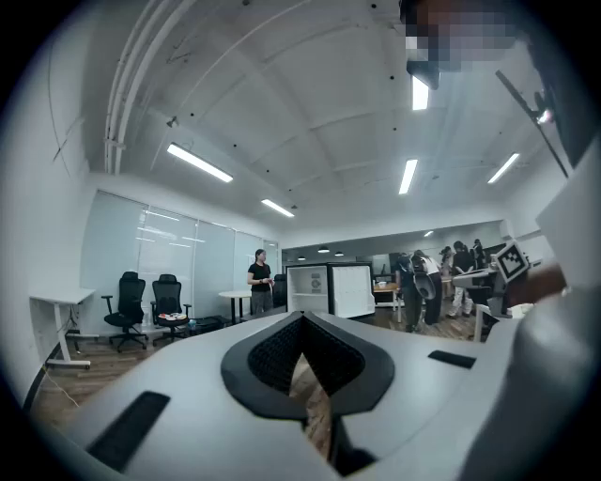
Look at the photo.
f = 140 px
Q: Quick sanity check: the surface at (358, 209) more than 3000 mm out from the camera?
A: yes
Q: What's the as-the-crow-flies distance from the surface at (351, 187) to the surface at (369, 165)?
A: 104 cm
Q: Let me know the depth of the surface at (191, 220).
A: 279 cm
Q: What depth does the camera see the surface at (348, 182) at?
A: 403 cm
